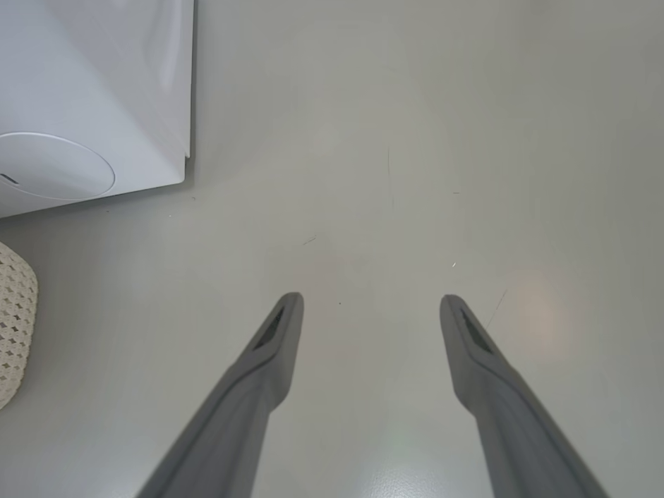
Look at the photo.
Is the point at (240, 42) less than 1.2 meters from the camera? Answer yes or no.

yes

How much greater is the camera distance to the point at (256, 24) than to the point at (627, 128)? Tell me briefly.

Something like 0.135 meters.

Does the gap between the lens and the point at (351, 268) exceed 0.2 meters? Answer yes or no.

yes

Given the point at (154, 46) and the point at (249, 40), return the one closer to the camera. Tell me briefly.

The point at (154, 46) sits closer.

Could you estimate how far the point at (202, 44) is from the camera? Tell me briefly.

Roughly 0.516 meters from the viewpoint.

